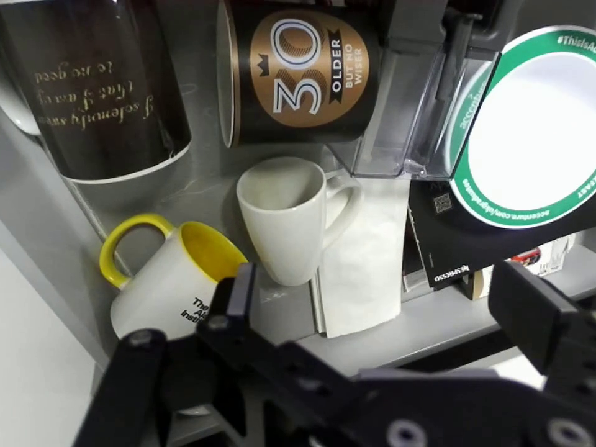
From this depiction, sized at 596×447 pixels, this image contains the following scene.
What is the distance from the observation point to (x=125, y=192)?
0.345m

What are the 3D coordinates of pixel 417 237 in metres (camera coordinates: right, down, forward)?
(0.117, 0.014, 0.421)

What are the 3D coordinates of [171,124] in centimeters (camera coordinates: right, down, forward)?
(-7.7, -6.0, 25.7)

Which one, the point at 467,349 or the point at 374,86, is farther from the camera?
the point at 467,349

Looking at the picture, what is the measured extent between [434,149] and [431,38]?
0.081m

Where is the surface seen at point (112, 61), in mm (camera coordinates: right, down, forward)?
(-96, -84, 217)

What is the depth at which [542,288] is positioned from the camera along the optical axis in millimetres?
133

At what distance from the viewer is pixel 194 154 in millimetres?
342

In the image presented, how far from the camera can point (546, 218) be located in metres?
0.389

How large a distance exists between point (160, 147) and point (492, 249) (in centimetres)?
34.5

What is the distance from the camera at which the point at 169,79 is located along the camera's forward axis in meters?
0.254

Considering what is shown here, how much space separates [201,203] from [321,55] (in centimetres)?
17.7

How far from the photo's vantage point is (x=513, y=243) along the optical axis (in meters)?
0.442

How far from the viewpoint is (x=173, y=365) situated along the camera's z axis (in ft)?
0.353

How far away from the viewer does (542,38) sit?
0.325 meters

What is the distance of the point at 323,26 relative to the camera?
246 mm

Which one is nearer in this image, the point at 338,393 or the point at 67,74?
the point at 338,393

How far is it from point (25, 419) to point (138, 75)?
0.340m

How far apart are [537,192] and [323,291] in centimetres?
21.8

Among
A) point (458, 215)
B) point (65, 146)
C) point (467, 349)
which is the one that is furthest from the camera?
point (467, 349)

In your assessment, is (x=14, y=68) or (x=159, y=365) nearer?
(x=159, y=365)

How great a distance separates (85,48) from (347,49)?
0.463 ft

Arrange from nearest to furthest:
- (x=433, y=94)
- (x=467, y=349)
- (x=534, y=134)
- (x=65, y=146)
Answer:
(x=65, y=146) < (x=433, y=94) < (x=534, y=134) < (x=467, y=349)
